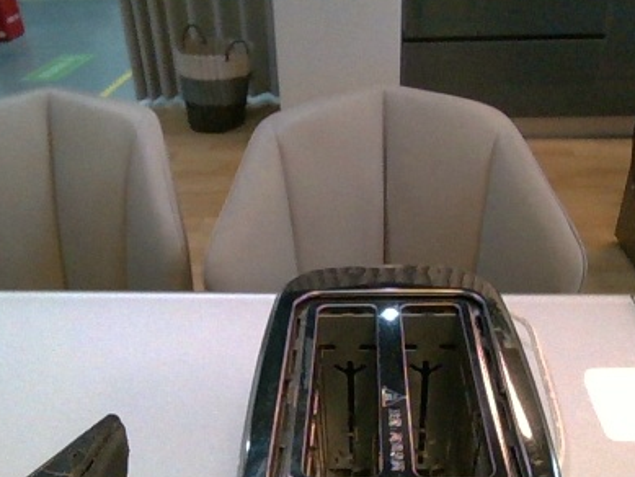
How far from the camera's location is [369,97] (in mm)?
904

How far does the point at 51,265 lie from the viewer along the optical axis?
39.98 inches

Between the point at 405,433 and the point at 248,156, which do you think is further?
the point at 248,156

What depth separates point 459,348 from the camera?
0.402 m

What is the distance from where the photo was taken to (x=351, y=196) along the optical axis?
0.908 metres

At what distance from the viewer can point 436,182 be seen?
90.0 centimetres

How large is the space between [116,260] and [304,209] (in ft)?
0.977

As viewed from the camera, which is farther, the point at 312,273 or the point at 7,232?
the point at 7,232

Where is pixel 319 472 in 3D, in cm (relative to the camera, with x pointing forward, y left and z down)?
(32.1, -0.1, 11.9)

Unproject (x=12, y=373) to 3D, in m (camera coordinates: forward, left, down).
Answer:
(0.677, 0.319, 0.141)

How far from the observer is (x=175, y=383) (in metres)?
0.654

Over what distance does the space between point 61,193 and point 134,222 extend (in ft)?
0.464

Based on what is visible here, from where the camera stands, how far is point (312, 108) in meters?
0.909

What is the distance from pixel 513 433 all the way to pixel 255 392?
136 millimetres

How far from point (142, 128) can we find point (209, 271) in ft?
0.813

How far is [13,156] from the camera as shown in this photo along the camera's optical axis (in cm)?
98.2

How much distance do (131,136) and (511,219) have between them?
0.542 metres

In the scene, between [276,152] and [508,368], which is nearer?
[508,368]

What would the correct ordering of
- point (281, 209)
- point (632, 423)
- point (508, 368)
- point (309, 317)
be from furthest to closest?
point (281, 209)
point (632, 423)
point (309, 317)
point (508, 368)

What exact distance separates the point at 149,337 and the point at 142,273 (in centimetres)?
21.6

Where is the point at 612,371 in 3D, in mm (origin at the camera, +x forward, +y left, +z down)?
(642, -301, 135)

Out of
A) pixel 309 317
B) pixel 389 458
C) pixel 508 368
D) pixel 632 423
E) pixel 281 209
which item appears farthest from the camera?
pixel 281 209

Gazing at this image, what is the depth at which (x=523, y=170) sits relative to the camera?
34.29 inches
